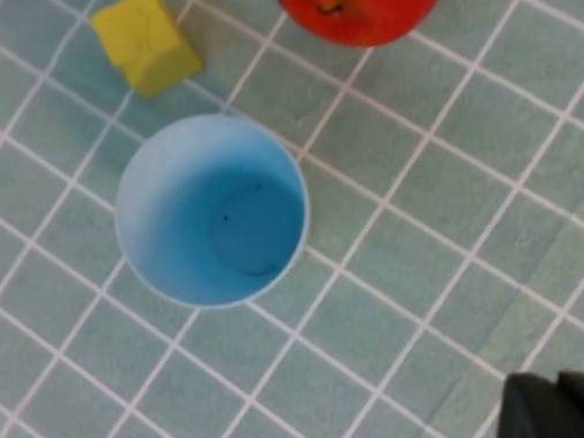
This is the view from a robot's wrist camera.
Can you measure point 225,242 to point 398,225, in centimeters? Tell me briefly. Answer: Straight line: 9.0 centimetres.
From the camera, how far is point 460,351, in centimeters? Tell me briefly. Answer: That's 34.3 centimetres.
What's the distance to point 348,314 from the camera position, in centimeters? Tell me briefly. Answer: I'd estimate 35.1 centimetres.
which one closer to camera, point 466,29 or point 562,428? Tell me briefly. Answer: Closer: point 562,428
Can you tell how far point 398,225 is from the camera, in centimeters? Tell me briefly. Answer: Its depth is about 35.1 centimetres.
